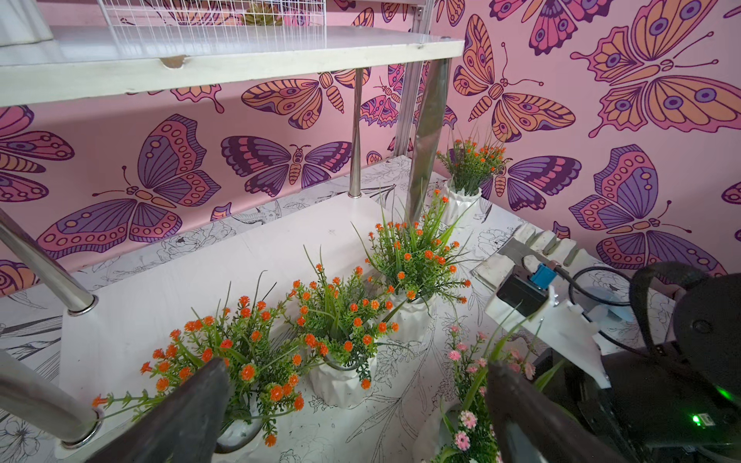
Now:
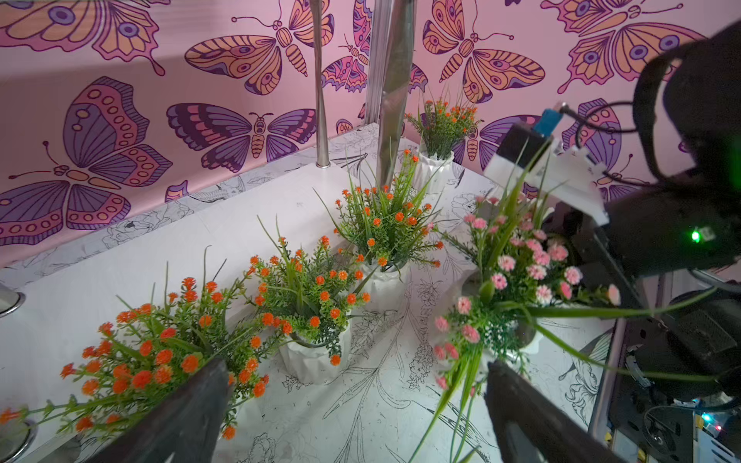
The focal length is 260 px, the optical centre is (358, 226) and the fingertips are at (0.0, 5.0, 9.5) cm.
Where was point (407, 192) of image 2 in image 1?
[436, 229]
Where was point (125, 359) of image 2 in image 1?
[185, 363]
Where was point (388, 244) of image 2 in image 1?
[416, 278]
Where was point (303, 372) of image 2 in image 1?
[330, 394]
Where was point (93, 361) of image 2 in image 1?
[163, 362]
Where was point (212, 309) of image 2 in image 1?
[260, 326]
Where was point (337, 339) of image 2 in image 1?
[366, 365]
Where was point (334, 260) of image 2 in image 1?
[365, 288]
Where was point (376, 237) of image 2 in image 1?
[405, 270]
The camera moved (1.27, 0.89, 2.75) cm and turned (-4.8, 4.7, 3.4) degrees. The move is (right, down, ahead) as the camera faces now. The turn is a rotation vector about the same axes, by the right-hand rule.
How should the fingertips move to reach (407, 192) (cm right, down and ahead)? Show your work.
In image 1: (436, 229)
Lens distortion: small, but non-square pixels can throw off triangulation
Estimated depth ≈ 32.2 cm
Right of the camera ≈ 6.1 cm
Down from the camera ≈ -3.9 cm
From the fingertips = (right, down, depth) − fingertips = (6.1, -3.9, 32.2) − (0.0, 5.0, 9.5) = (6.1, -8.9, 22.7) cm
Would closing now pinch that exact spot? no
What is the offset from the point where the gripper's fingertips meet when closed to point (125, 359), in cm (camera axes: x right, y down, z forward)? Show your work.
In image 1: (185, 363)
Lens distortion: small
Corrected for the turn = (185, 363) rotated by (4.8, -4.7, -3.4) degrees = (169, 354)
Parallax in x = 169 − 125 = 44 px
Pixels from centre = 169 − 358 = -189 px
Depth = (focal length × move right − pixels from centre × move ahead) / parallax = (260 × 1.27 − (-189) × 2.75) / 44 = (330.2 − (-519.75)) / 44 = 849.95 / 44 = 19.3 cm
Right of the camera ≈ -17.3 cm
Down from the camera ≈ 9.3 cm
From the fingertips = (right, down, depth) − fingertips = (-17.3, 9.3, 19.3) − (0.0, 5.0, 9.5) = (-17.3, 4.3, 9.8) cm
Would closing now pinch that exact spot? no
